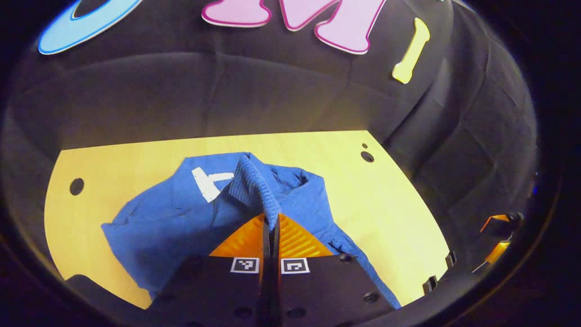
> Looking at this photo, what's the depth of the surface at (x=197, y=194) (centimeters)? Just the number.
30.7
> Looking at this photo, what's the depth of the surface at (x=407, y=110) (centimeters)? Just the number.
67.1
> Looking at this photo, what's the depth of the surface at (x=212, y=241) (centimeters)? Just the number.
23.9
> Looking at this photo, what's the depth of the surface at (x=354, y=87) (centimeters)? Just the number.
43.2
> Looking at this photo, what's the depth of the surface at (x=161, y=87) (centimeters)? Just the number.
24.5
